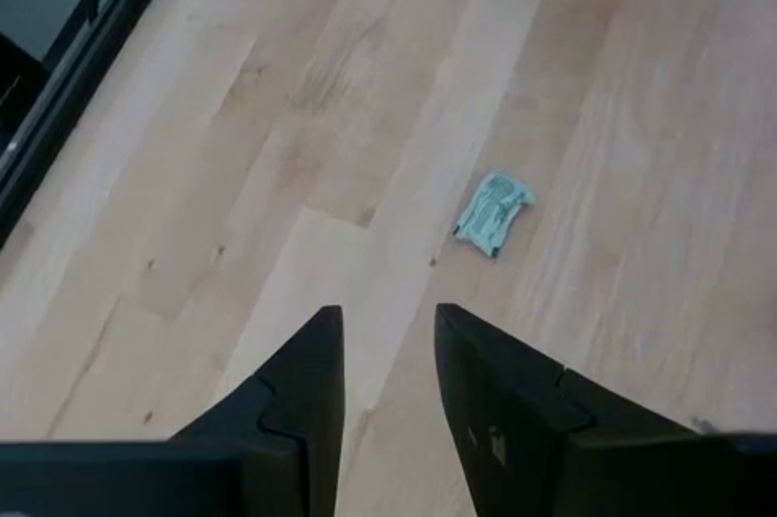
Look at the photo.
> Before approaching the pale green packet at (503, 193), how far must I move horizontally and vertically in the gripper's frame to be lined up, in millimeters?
Right by 88 millimeters, down by 31 millimeters
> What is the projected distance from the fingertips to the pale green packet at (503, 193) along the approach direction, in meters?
0.204 meters
